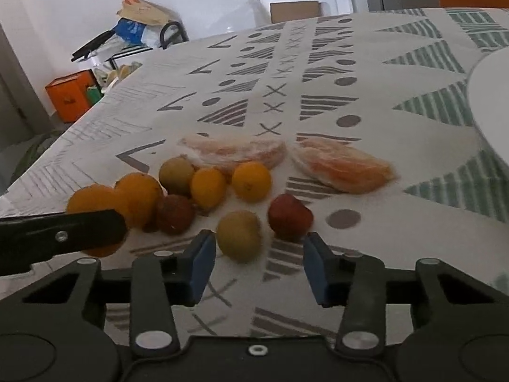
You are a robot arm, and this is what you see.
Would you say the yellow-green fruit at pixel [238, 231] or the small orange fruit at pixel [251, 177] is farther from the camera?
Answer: The small orange fruit.
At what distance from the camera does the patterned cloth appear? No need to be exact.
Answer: 29 cm.
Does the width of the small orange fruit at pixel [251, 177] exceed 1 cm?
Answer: Yes.
